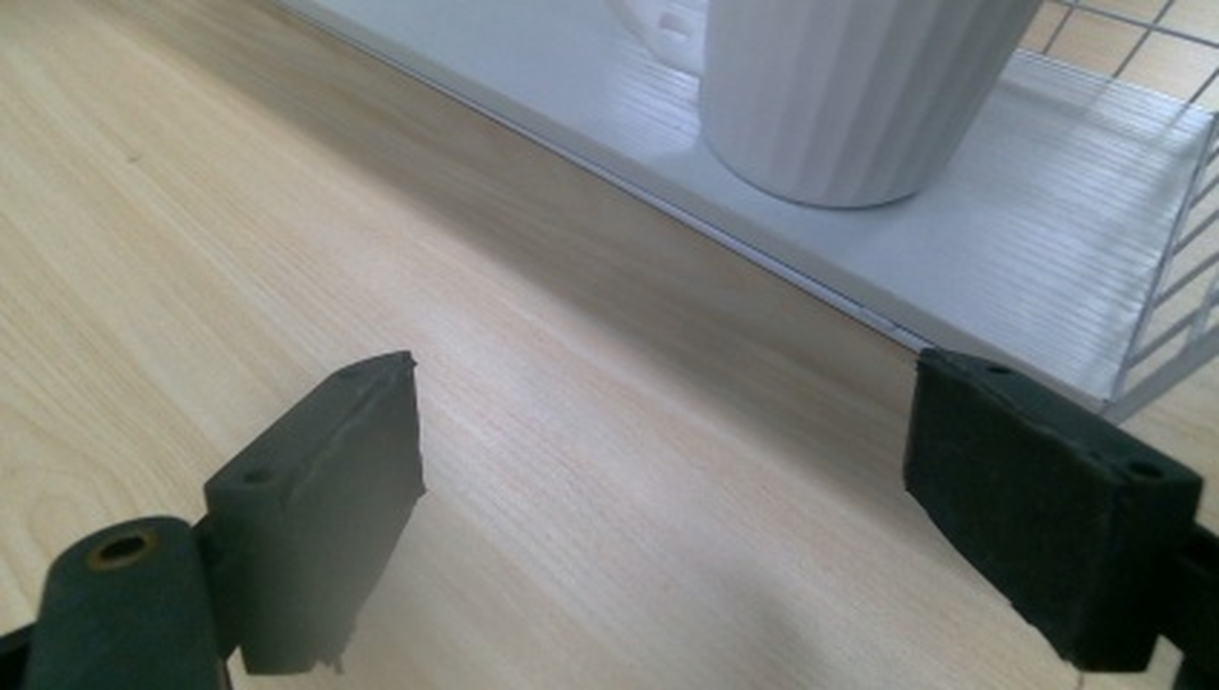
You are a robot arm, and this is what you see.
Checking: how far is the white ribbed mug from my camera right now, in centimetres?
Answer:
16.1 centimetres
